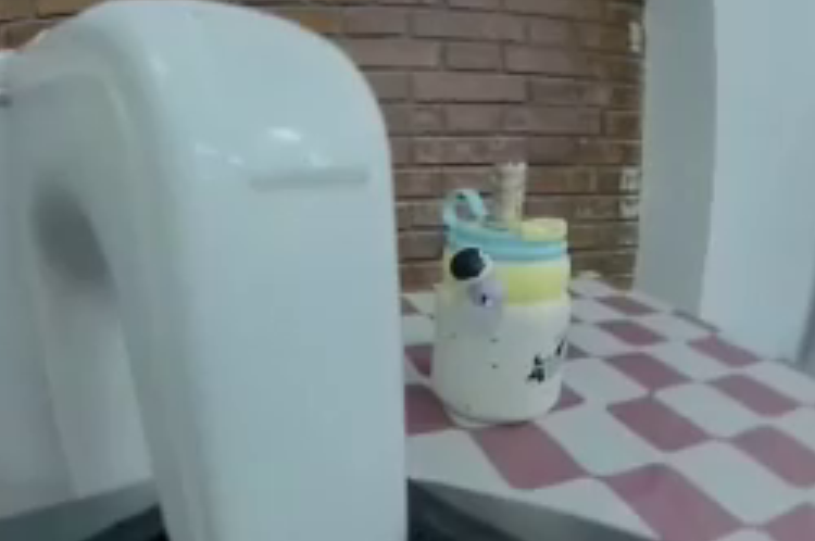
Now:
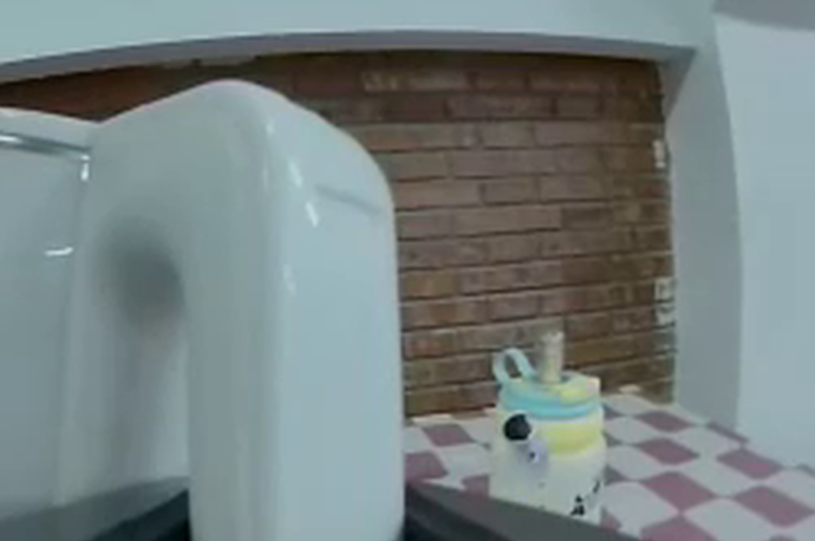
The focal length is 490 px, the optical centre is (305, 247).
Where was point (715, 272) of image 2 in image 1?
[686, 163]
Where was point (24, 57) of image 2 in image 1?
out of view
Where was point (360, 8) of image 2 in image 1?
out of view
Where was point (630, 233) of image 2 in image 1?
[599, 116]
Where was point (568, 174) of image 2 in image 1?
[537, 45]
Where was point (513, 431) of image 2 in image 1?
[462, 268]
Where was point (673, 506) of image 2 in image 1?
[642, 386]
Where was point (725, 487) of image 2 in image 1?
[699, 371]
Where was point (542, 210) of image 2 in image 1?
[506, 80]
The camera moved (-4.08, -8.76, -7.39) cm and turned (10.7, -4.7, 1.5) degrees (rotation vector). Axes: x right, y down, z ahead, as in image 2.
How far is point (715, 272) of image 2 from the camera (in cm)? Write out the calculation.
Match in image 1: (686, 163)
Lens distortion: too large to triangulate
Depth by eye ≈ 84.8 cm
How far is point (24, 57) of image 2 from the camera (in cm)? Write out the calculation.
Match in image 1: out of view, so can't triangulate
Depth by eye ≈ 77.4 cm
